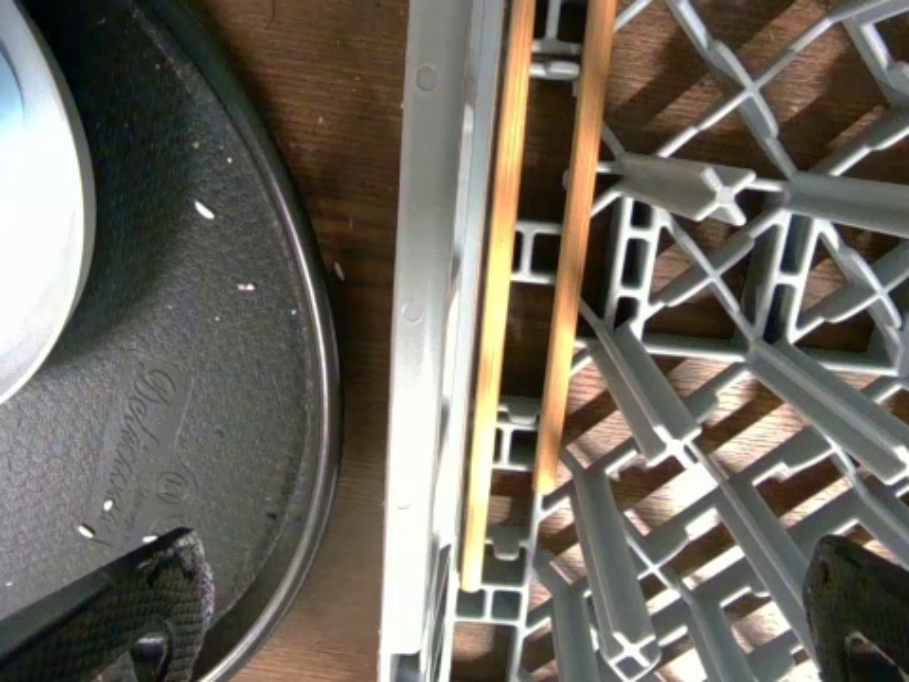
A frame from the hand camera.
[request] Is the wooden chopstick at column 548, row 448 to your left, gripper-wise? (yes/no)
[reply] No.
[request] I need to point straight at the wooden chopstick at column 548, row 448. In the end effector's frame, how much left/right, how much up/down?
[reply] Right by 1.6 centimeters, then down by 4.8 centimeters.
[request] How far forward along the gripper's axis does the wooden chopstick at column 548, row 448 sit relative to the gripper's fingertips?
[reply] Around 10.2 centimeters.
